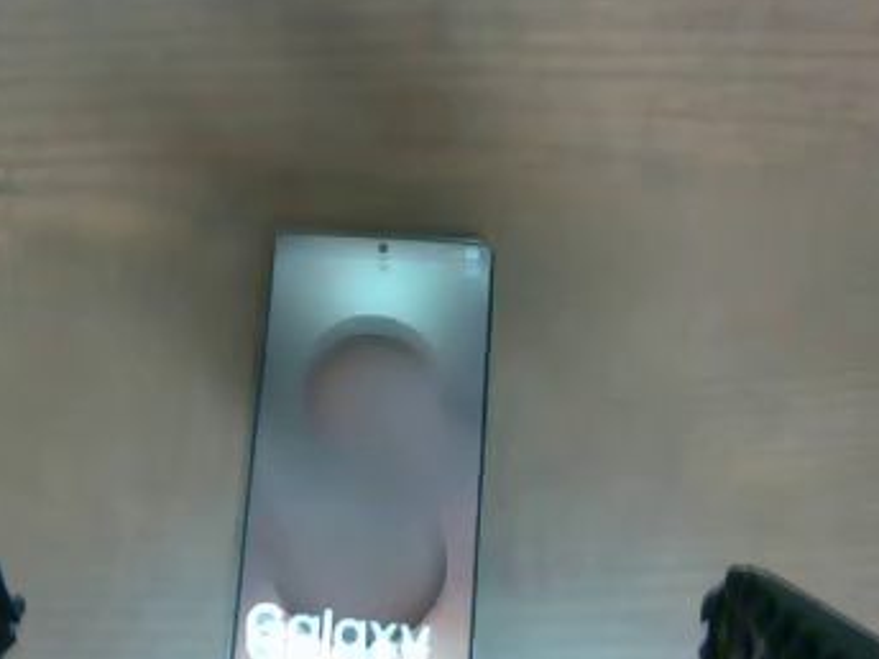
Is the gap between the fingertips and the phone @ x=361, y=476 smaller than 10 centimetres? no
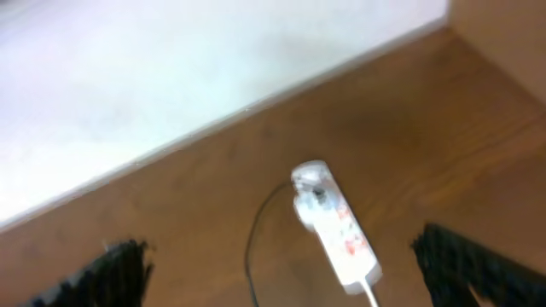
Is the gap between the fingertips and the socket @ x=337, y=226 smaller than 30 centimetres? no
